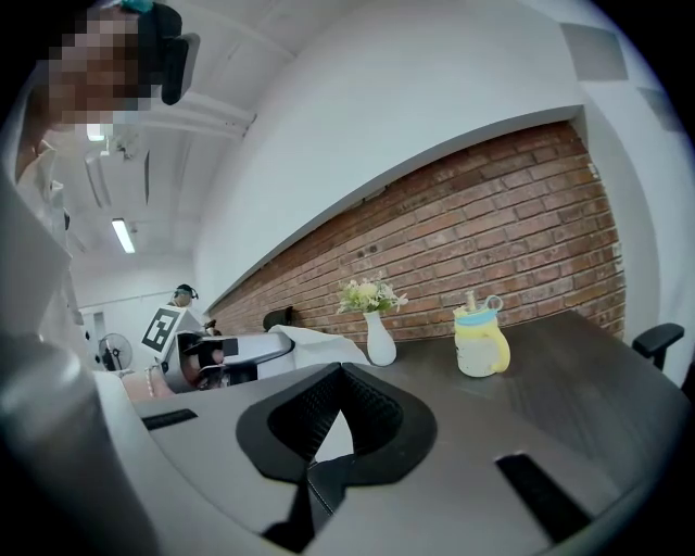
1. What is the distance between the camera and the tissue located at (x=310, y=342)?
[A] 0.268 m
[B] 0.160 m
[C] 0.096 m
[B]
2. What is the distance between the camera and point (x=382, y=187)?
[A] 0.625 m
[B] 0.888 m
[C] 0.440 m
[A]
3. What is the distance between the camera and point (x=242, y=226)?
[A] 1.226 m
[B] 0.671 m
[A]
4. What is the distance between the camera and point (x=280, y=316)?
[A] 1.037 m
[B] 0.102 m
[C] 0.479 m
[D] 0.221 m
[A]
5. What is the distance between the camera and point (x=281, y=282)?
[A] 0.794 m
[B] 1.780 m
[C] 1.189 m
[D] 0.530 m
[C]
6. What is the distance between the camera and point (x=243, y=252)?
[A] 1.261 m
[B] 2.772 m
[A]
